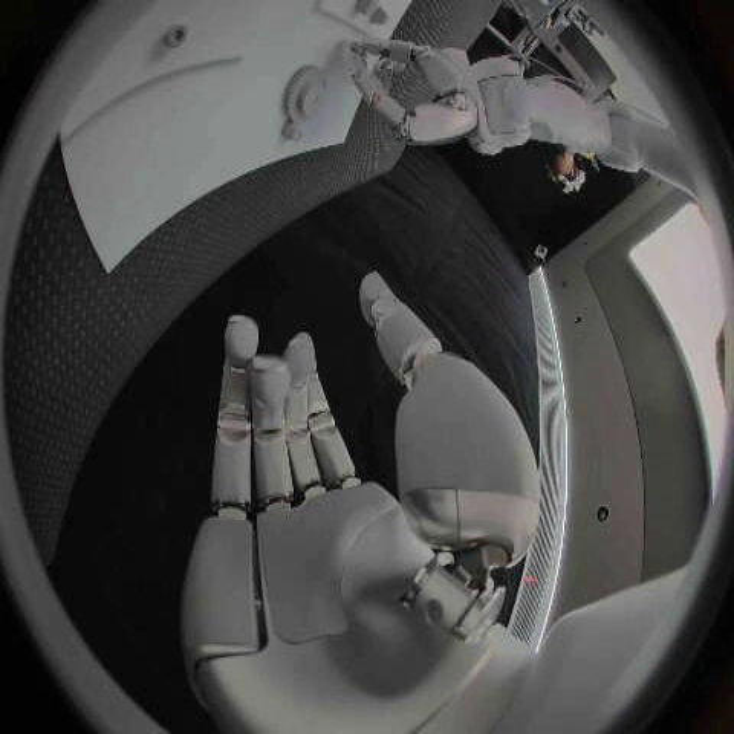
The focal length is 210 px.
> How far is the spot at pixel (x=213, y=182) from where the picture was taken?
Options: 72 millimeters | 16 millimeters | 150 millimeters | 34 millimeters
150 millimeters
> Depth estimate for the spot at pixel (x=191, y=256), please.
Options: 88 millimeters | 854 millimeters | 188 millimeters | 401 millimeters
188 millimeters
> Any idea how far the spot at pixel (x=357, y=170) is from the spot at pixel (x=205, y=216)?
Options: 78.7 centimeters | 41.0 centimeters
41.0 centimeters
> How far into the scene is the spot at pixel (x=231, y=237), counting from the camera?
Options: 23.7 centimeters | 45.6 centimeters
23.7 centimeters
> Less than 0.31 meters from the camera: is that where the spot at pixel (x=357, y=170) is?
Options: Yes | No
No
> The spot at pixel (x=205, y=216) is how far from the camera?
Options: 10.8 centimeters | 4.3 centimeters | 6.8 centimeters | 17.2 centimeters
17.2 centimeters
